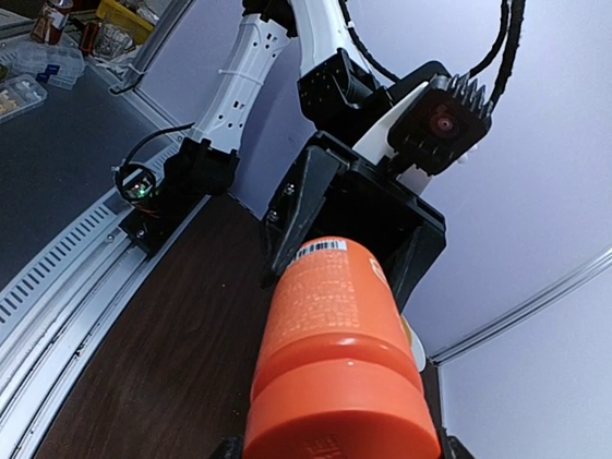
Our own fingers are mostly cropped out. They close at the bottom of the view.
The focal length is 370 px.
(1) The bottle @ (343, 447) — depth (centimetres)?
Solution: Depth: 7.6 cm.
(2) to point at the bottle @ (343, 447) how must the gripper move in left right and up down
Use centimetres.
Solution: Adjust 0.0 cm to the right and 1.8 cm up.
